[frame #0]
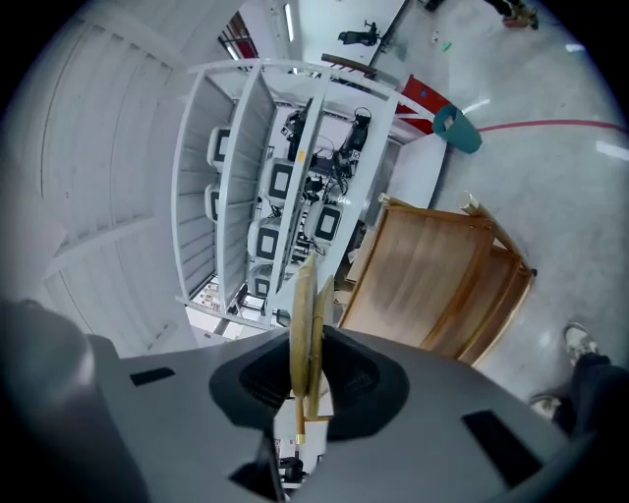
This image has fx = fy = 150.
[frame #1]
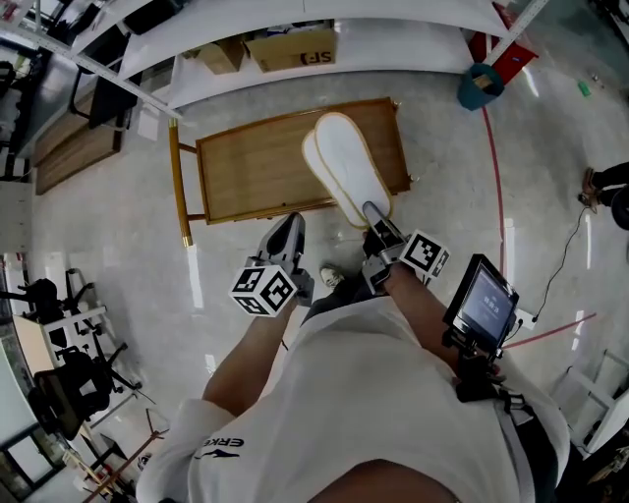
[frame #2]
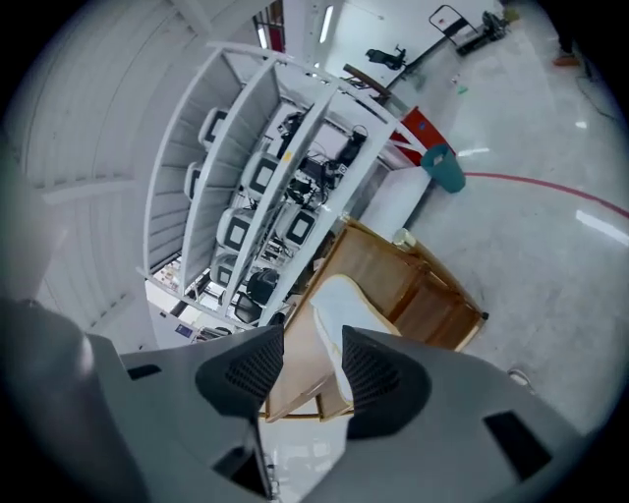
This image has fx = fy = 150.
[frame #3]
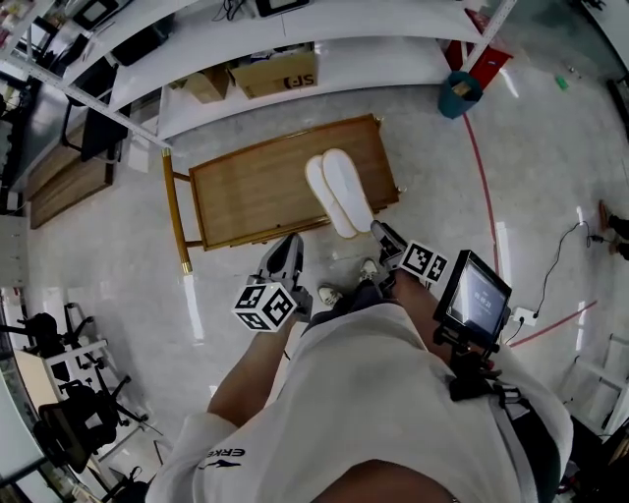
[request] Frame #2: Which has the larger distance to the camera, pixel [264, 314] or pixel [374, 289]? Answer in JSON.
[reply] {"answer": "pixel [264, 314]"}
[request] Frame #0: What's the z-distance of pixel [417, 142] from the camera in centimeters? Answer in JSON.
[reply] {"answer_cm": 91.0}
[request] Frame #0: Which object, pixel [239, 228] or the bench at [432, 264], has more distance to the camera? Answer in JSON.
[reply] {"answer": "pixel [239, 228]"}
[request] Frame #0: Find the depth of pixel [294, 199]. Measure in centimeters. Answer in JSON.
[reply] {"answer_cm": 82.7}
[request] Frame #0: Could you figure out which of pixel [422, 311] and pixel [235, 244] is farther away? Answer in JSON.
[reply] {"answer": "pixel [235, 244]"}
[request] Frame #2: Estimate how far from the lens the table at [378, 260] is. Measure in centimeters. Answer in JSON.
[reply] {"answer_cm": 26.0}
